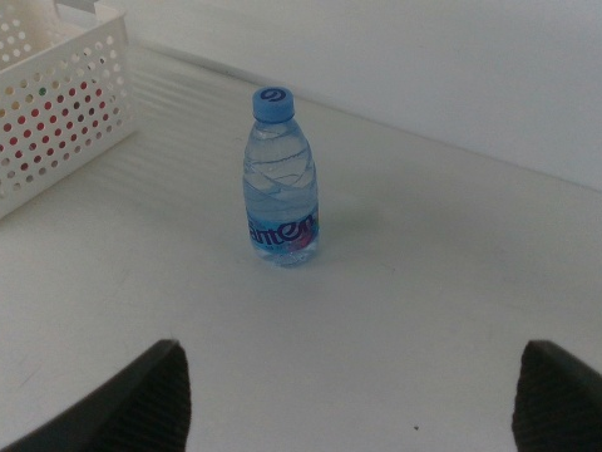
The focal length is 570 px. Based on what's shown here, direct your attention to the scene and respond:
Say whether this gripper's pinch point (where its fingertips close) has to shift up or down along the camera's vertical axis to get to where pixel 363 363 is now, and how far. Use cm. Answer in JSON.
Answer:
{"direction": "down", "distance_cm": 7.8}

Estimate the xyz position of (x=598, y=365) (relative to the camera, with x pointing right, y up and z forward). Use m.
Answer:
(0.233, -0.109, 0.436)

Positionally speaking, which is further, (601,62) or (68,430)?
(601,62)

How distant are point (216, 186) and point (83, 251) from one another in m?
0.15

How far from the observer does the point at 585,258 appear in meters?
0.52

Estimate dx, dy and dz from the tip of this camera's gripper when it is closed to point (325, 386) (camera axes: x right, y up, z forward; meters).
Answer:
(0.007, -0.092, 0.319)

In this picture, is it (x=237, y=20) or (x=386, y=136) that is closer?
(x=386, y=136)

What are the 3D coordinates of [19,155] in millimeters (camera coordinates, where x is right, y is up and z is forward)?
(-278, 70, 576)

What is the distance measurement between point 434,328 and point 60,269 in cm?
34.4

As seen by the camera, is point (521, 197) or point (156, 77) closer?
point (521, 197)

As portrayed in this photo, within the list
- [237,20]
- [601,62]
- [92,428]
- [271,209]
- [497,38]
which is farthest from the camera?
[237,20]

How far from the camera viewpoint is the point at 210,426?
0.42 meters

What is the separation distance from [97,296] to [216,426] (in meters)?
0.17

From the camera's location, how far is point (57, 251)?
556 mm

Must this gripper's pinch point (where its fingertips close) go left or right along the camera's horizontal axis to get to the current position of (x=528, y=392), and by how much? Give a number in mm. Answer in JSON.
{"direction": "right", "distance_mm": 33}

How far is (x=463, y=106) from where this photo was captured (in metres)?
0.64

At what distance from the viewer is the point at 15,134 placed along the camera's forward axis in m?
0.56

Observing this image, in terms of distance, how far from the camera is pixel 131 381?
97 millimetres

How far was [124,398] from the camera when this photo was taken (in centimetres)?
9.1

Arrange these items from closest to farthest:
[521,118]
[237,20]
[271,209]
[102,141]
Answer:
1. [271,209]
2. [521,118]
3. [102,141]
4. [237,20]

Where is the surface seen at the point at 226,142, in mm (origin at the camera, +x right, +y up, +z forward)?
(-88, 98, 673)

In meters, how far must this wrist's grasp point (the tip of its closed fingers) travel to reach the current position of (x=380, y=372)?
0.34

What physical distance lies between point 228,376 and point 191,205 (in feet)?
0.69

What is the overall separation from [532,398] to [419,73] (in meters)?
0.59

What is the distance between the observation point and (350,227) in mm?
574

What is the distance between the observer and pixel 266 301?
49.8 centimetres

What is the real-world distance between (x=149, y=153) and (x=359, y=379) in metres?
0.37
